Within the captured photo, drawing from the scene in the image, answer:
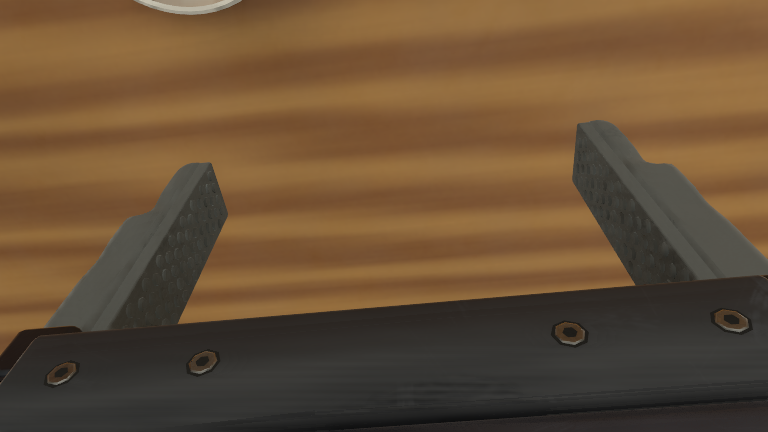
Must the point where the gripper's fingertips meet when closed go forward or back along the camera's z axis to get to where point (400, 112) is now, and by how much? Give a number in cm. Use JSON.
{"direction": "forward", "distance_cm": 13.2}

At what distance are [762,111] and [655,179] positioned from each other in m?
0.23

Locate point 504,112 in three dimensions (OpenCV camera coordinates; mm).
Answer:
(68, -58, 293)

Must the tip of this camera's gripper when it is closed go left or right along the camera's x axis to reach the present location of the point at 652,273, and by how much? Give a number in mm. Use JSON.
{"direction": "right", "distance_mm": 55}

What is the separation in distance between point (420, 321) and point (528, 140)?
24.8 centimetres

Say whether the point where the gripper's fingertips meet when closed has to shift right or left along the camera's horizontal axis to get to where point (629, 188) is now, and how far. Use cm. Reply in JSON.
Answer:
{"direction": "right", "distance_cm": 5.4}

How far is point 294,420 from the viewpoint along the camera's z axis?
0.06m

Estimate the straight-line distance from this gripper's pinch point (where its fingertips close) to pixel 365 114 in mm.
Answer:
141

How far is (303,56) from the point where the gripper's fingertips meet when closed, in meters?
0.14

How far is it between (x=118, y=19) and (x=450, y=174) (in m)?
0.20

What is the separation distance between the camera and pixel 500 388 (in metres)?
0.06

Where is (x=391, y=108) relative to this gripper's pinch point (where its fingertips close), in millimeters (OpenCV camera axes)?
(1, -46, 131)

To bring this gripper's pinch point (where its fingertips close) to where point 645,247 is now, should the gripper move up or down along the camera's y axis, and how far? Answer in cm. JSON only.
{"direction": "down", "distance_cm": 2.1}

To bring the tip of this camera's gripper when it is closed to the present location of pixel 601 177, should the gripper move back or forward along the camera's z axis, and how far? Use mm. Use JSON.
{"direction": "back", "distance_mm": 25}

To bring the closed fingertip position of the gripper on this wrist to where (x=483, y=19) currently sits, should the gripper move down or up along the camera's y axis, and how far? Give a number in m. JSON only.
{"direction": "up", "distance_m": 0.086}

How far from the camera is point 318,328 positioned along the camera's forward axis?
76mm

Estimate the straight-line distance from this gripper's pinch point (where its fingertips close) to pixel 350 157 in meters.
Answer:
0.15

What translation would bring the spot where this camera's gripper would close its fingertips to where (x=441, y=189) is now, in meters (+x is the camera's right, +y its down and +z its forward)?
(0.033, -0.002, 0.159)

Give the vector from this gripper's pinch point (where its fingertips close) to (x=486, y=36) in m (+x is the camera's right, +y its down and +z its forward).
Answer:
(0.050, -0.079, 0.108)

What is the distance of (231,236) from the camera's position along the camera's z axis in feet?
1.14
